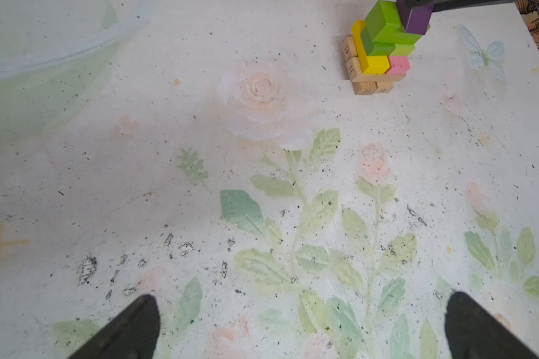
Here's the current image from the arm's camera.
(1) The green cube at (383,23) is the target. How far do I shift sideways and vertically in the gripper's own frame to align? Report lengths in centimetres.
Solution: right: 8.6cm, then up: 5.5cm
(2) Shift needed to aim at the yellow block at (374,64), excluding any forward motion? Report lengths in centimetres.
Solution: right: 8.5cm, then up: 1.1cm
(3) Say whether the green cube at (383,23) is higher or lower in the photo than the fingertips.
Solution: higher
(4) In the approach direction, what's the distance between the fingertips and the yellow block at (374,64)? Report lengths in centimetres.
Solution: 28.2cm
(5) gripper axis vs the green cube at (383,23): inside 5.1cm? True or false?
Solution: false
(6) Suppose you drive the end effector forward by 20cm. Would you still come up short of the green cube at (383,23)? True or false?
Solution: true
